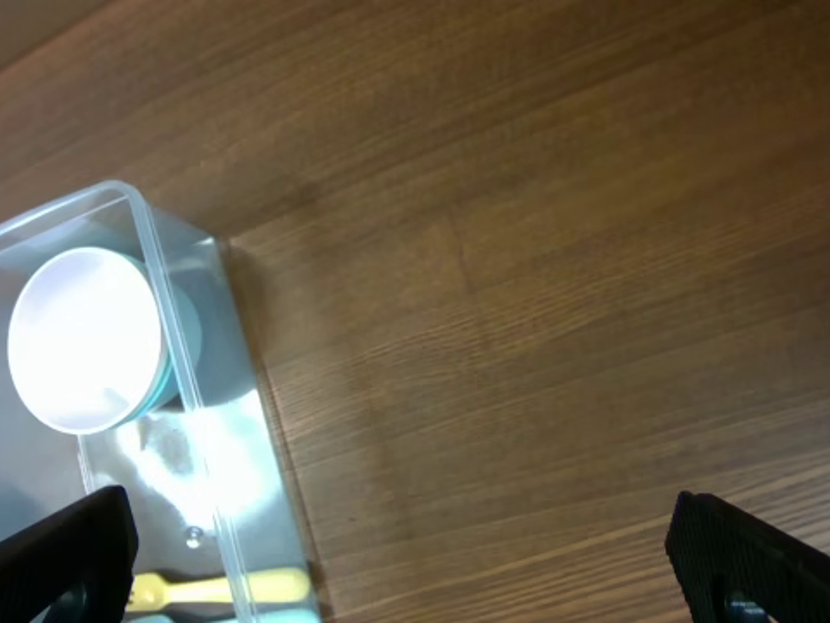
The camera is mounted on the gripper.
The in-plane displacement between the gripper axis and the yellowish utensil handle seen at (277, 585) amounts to 0.085 meters left and 0.221 meters down.
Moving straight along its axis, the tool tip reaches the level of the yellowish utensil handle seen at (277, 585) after 0.165 meters.
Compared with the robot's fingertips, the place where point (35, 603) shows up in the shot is lower.
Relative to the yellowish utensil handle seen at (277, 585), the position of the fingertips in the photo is higher.
